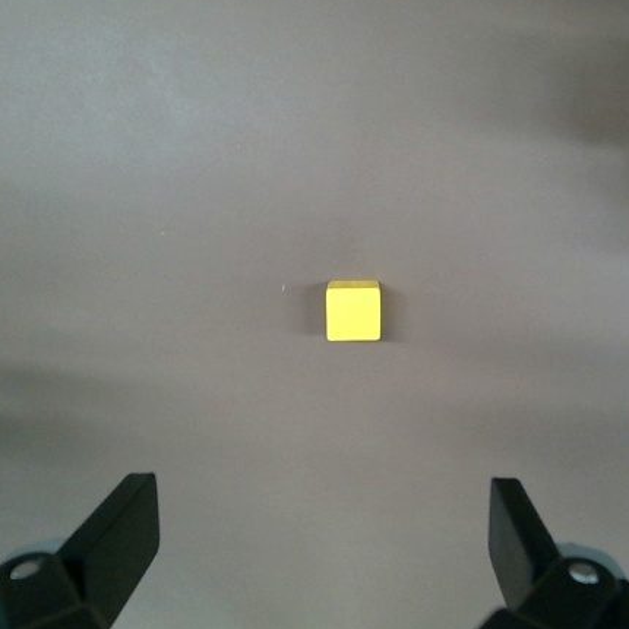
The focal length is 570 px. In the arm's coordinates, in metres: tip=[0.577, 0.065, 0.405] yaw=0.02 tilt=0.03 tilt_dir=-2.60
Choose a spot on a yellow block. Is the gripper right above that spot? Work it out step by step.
Yellow block: at (354, 302)
Where the gripper would land: (360, 300)
Gap right in the image ≈ -0.005 m
Gap up in the image ≈ -0.001 m
Image right, in the arm's axes = (cos(yaw), sin(yaw)) = (cos(0.02), sin(0.02)) = (1.000, 0.020)
Image up, in the arm's axes = (-sin(yaw), cos(yaw)) = (-0.020, 1.000)
Move = gap right × image right + gap up × image up = -0.005 × (1.000, 0.020) + (-0.001) × (-0.020, 1.000) = (-0.005, -0.001) m
Goal = tip + move = (0.577, 0.065) + (-0.005, -0.001) = (0.572, 0.064) m
Distance to move = √((-0.005)² + (-0.001)²) = 0.005 m
Lined up (within 0.02 m)? 0.005 < 0.02, so yes
